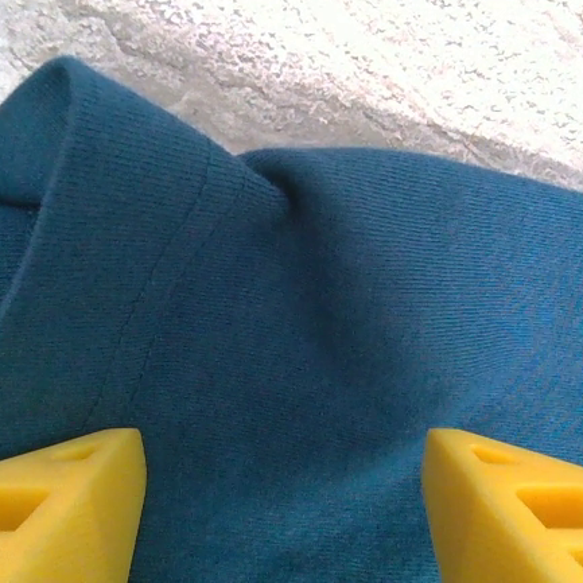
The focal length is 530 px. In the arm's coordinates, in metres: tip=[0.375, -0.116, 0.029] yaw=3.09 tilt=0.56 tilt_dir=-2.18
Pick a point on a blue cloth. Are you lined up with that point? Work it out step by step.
Blue cloth: at (283, 313)
Where the gripper would land: (273, 449)
Gap right in the picture ≈ 0.002 m
Gap up in the picture ≈ 0.026 m
Picture right, in the arm's axes = (cos(yaw), sin(yaw)) = (cos(3.09), sin(3.09)) = (-0.999, 0.052)
Picture up, in the arm's axes = (-sin(yaw), cos(yaw)) = (-0.052, -0.999)
Move = gap right × picture right + gap up × picture up = 0.002 × (-0.999, 0.052) + 0.026 × (-0.052, -0.999) = (-0.003, -0.026) m
Target = tip + move = (0.375, -0.116) + (-0.003, -0.026) = (0.372, -0.142) m
Length of the move = √((-0.003)² + (-0.026)²) = 0.026 m
Lined up (within 0.02 m)? 0.026 ≥ 0.02, so no
